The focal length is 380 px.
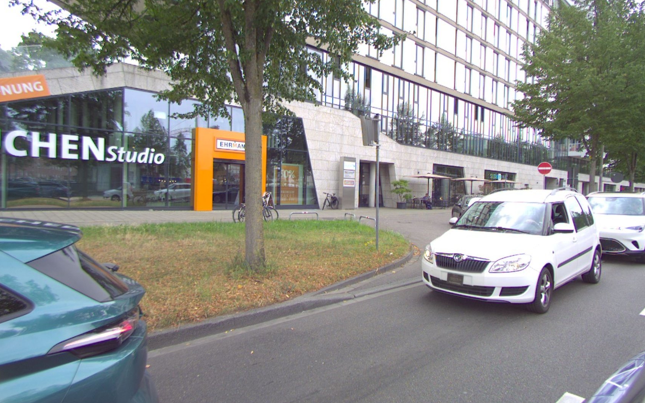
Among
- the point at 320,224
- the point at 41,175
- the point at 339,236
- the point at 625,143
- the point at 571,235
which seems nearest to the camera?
the point at 571,235

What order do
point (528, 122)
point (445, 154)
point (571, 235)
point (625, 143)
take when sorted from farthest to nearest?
1. point (445, 154)
2. point (625, 143)
3. point (528, 122)
4. point (571, 235)

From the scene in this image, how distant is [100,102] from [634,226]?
86.4ft

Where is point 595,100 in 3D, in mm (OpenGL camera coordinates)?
(12755, 4558, -17851)

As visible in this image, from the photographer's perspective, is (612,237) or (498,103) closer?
(612,237)

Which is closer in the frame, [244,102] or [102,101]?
[244,102]

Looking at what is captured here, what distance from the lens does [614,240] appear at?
28.6 ft

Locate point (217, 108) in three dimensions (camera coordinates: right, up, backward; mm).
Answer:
(-2829, 2422, -10074)

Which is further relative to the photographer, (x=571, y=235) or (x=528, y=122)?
(x=528, y=122)

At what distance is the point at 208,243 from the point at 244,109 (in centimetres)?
403

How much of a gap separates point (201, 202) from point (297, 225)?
7646mm

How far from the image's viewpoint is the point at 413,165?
31.0m

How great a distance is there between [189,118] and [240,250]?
3.99 m

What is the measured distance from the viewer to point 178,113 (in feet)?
29.0

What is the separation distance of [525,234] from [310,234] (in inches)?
256

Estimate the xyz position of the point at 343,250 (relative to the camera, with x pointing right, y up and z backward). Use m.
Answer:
(0.45, -1.04, -8.33)

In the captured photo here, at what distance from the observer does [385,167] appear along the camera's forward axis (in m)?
30.9

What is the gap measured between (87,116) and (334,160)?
15839 mm

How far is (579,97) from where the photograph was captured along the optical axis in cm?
1715

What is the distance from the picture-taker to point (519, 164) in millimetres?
45085

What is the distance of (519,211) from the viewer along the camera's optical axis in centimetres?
766

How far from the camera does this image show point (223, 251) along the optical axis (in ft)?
25.8

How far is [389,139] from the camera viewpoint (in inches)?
1133
